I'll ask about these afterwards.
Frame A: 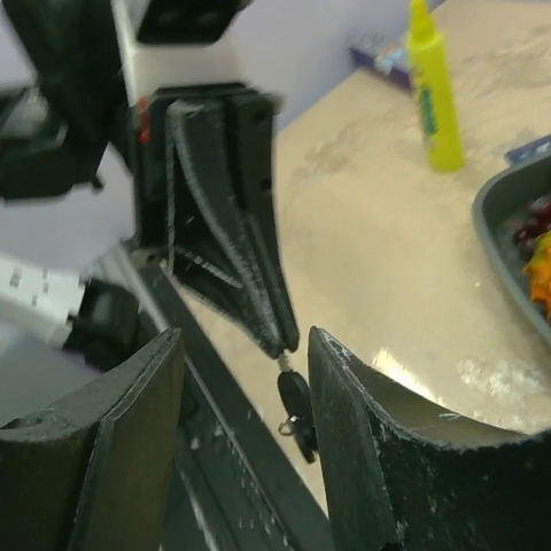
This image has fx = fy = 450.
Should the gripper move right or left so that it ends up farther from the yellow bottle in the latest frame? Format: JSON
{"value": "left"}
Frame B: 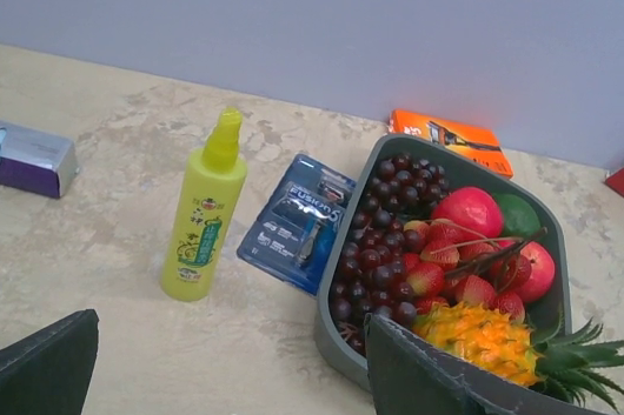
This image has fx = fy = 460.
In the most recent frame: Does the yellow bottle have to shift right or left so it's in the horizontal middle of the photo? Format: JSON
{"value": "right"}
